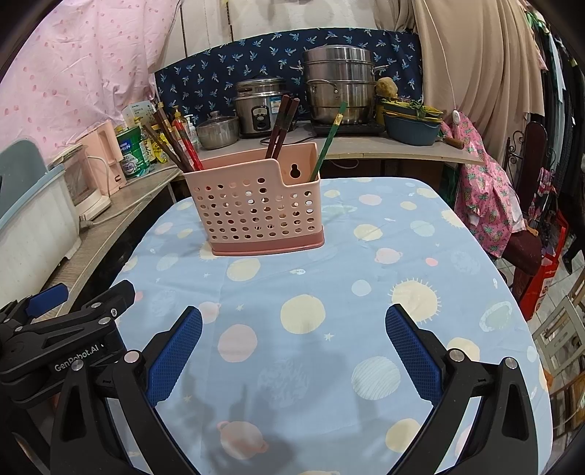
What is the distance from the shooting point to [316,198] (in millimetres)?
301

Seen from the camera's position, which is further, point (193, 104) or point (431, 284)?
point (193, 104)

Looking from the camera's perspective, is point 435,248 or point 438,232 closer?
point 435,248

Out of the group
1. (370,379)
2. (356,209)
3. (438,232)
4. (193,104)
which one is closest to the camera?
(370,379)

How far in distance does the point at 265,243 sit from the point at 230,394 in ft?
0.72

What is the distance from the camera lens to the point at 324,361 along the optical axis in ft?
0.68

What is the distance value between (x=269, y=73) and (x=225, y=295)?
110.6cm

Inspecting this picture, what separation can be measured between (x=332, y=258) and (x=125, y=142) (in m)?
0.84

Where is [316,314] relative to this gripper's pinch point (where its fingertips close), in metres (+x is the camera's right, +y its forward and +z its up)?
(0.025, 0.124, -0.044)

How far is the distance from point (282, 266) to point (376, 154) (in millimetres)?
491

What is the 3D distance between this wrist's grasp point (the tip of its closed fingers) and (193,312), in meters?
0.06

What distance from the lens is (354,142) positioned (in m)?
0.70

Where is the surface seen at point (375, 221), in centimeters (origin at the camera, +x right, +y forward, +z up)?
(14.2, 37.7, 4.1)

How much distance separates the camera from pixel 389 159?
70.8 centimetres

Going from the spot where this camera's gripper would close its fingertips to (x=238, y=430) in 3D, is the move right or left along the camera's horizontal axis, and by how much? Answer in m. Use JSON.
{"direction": "left", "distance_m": 0.053}

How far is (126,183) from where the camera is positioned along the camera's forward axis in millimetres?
618

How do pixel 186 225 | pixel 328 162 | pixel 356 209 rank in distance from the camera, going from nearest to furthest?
pixel 356 209 < pixel 186 225 < pixel 328 162

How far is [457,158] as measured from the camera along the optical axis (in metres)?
0.58

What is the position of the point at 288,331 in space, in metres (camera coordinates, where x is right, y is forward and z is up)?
(-0.006, 0.241, -0.096)

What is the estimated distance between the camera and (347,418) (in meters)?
0.16

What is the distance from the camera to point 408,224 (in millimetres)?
360

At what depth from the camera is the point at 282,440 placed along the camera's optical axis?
147mm

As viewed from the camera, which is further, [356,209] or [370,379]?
[356,209]

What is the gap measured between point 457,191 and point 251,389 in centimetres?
98.3

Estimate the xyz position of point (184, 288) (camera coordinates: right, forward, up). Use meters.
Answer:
(-0.165, 0.309, -0.064)

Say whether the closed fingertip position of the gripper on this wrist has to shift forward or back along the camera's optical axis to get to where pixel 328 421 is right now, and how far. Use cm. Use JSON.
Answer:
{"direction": "forward", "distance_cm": 2.8}

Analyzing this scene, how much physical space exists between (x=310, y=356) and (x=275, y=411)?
0.07 metres
